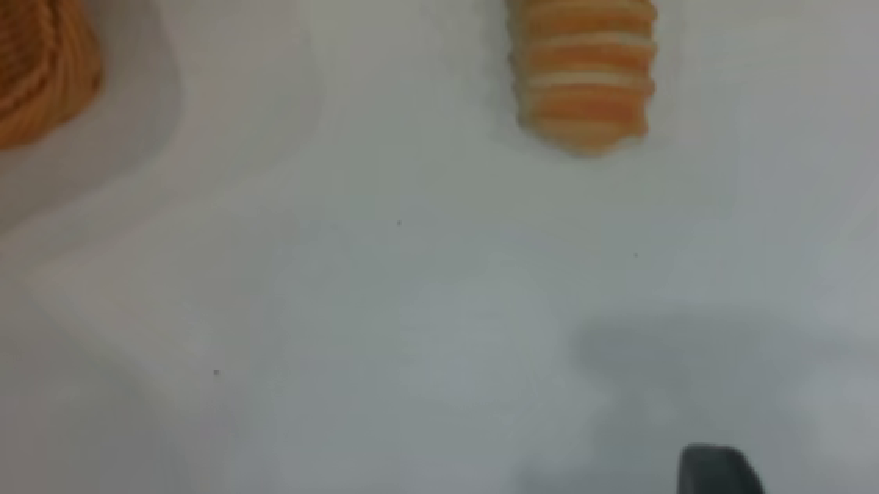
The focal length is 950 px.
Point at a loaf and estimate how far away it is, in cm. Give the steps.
Location: (577, 22)
Edge pixels: (508, 26), (652, 22)
Size in the image = √((652 - 508)² + (26 - 22)²) = 144 px
Actual size ≈ 6.1 cm
Distance from the camera = focal length × actual size / size in the image = 950 × 6.1 / 144 = 40.2 cm
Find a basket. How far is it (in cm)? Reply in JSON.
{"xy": [39, 36], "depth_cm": 40.6}
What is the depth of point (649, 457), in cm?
41.8
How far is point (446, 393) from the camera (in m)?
0.422
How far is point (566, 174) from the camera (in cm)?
42.9
